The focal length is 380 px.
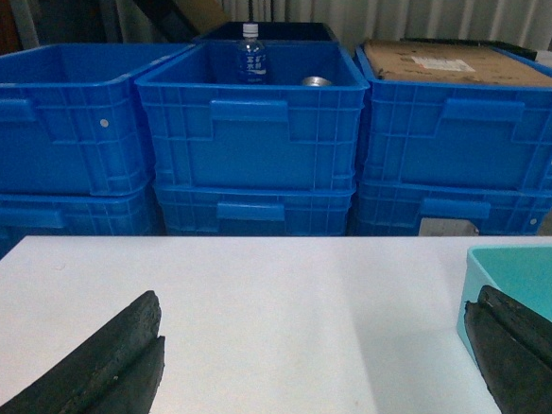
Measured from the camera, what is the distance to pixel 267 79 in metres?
0.855

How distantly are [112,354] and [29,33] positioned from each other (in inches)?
41.09

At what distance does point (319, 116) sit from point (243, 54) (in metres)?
0.356

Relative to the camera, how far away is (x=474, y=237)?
1.855 feet

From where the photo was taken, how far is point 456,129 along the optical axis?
0.551 metres

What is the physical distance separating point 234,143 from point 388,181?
24.8 cm

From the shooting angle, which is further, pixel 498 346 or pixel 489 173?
pixel 489 173

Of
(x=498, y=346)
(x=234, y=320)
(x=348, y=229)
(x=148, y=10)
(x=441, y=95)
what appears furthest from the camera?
(x=148, y=10)

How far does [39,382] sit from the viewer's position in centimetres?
6.9

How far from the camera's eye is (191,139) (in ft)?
1.800

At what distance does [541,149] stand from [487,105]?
124mm

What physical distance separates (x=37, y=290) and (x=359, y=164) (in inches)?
18.99

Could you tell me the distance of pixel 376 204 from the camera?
625 mm

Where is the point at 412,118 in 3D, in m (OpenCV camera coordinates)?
(0.198, -0.128, 0.551)

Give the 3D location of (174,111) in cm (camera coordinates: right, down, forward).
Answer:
(-13.9, -13.2, 53.0)

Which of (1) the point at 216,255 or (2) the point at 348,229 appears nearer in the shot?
(1) the point at 216,255

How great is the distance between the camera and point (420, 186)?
0.599m

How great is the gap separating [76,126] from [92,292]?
21.7cm

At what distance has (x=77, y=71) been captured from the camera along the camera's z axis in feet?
2.720

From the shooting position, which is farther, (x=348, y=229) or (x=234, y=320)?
(x=348, y=229)

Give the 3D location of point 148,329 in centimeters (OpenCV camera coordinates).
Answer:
(-3.1, 3.0, 9.3)

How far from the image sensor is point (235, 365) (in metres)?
0.377

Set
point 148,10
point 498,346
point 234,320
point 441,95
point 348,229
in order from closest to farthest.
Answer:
point 498,346 → point 234,320 → point 441,95 → point 348,229 → point 148,10
